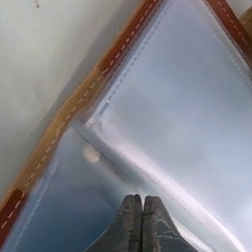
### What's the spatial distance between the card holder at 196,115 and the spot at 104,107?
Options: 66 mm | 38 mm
38 mm

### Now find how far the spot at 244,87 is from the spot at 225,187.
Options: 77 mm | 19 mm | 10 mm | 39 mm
39 mm

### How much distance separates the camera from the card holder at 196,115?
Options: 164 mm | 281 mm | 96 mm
164 mm

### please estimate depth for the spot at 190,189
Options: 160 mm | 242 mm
160 mm

